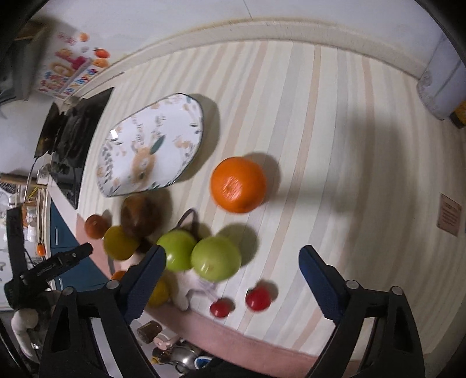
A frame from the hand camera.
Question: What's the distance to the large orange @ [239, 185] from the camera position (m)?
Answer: 0.18 m.

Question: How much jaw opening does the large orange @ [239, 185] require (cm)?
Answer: 6 cm.

